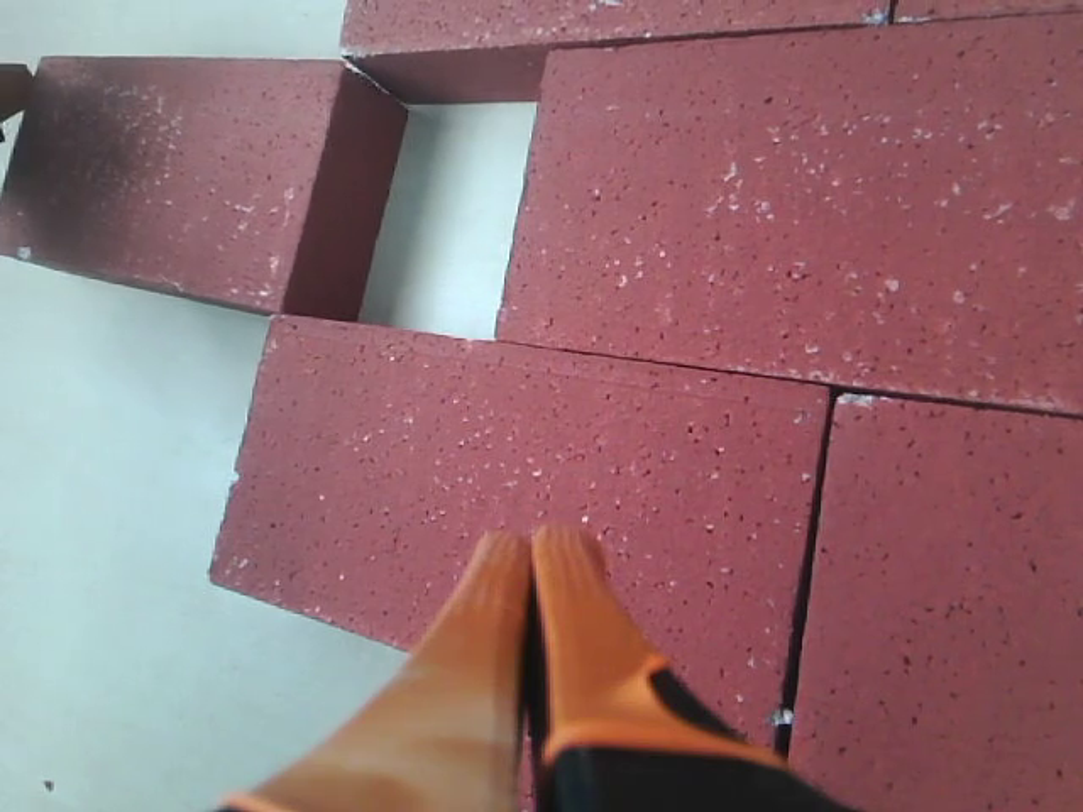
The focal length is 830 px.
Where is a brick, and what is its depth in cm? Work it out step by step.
Position in the image: (840, 207)
Opposite edges: (790, 36), (790, 376)
Size in pixels = 376 − 36 = 340 px
Real size ≈ 11.8 cm
Distance from the camera = focal length × real size / size in pixels = 830 × 11.8 / 340 = 28.8 cm
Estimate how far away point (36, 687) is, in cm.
48.1
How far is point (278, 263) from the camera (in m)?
0.382
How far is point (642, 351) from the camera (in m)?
0.295
